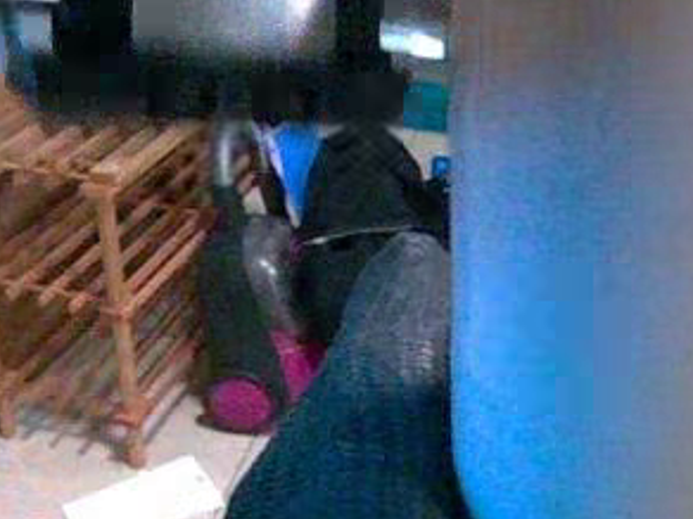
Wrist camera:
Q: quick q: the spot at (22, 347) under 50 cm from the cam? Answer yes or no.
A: No.
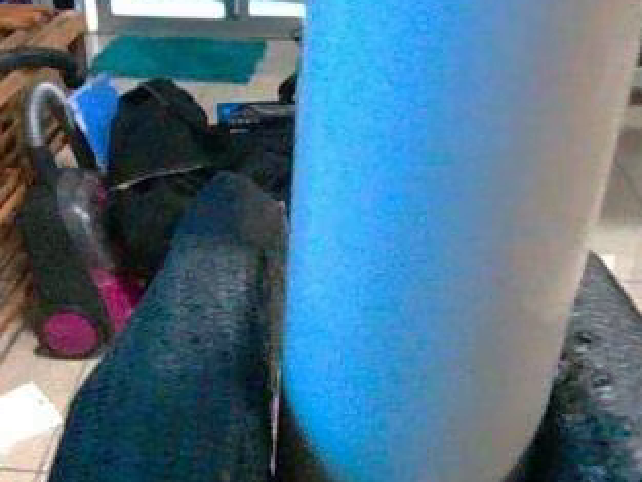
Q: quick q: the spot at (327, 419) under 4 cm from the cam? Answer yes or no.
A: No.
